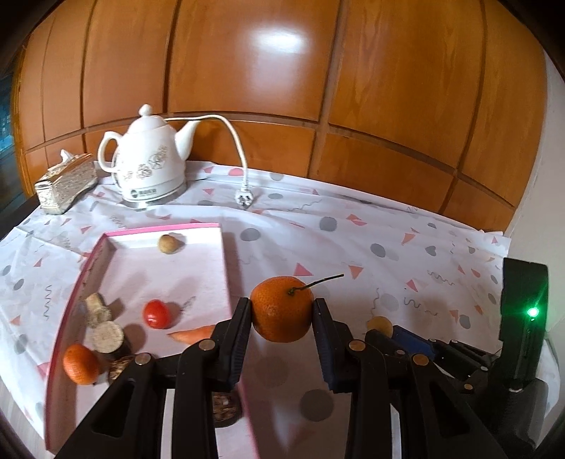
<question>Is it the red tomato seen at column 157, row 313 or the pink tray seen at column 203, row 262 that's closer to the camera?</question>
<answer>the red tomato</answer>
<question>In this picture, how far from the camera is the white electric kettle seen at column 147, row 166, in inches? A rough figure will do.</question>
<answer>12 inches</answer>
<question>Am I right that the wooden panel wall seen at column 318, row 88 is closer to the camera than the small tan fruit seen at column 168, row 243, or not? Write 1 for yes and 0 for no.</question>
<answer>0</answer>
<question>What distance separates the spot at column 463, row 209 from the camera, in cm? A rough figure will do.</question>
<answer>46 centimeters</answer>
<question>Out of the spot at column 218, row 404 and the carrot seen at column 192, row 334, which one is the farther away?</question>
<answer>the carrot seen at column 192, row 334</answer>
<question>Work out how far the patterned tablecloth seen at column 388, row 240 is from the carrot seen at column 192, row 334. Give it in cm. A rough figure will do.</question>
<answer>35 centimeters</answer>
